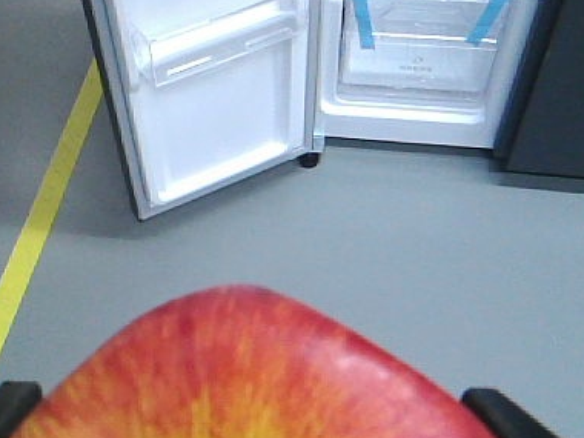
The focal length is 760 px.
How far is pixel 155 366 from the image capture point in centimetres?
9.5

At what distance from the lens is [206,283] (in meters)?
1.409

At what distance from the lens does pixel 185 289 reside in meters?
1.404

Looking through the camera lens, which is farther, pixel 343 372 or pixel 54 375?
pixel 54 375

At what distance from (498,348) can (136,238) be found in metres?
0.703

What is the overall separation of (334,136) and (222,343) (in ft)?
5.150

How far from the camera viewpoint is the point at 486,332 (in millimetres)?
1342

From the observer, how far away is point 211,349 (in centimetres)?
9.5

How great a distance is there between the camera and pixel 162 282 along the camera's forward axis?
4.623ft

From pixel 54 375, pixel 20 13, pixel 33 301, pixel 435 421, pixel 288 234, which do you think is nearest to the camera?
pixel 435 421

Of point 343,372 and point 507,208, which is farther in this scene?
point 507,208

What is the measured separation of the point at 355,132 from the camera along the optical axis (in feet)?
5.302

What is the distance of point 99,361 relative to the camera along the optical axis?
0.101m

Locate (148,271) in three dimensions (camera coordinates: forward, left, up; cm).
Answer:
(142.4, 27.3, -10.0)

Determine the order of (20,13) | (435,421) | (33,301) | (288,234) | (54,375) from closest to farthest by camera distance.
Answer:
(435,421), (54,375), (33,301), (288,234), (20,13)

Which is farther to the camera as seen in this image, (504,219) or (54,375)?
(504,219)

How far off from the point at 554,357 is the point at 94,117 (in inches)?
42.32

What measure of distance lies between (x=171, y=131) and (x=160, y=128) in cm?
2.6

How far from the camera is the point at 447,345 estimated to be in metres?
1.326

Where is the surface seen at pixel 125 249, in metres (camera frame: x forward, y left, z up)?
(1.459, 0.324, -0.060)

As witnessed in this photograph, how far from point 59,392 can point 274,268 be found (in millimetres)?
1333

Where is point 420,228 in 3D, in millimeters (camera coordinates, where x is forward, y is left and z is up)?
(1493, -249, -19)

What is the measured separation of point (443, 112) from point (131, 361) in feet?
5.036
